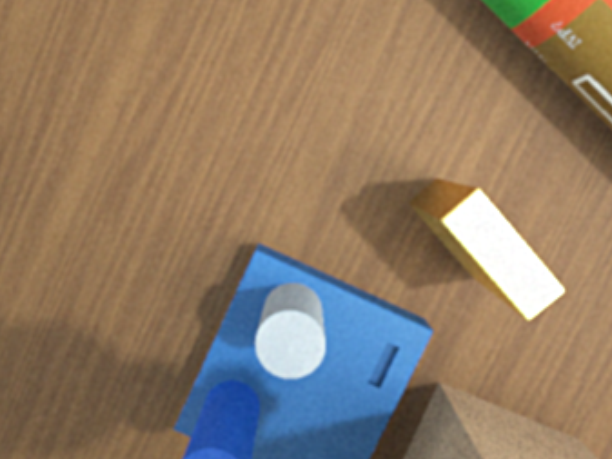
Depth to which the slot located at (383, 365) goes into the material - 0.4 cm
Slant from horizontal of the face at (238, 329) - 0 degrees
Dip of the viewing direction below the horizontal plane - 82 degrees
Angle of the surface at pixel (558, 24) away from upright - 37 degrees
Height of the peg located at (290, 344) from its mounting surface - 4.5 cm
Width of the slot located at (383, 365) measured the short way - 0.6 cm
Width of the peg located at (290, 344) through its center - 2.6 cm
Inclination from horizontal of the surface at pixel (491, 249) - 0 degrees
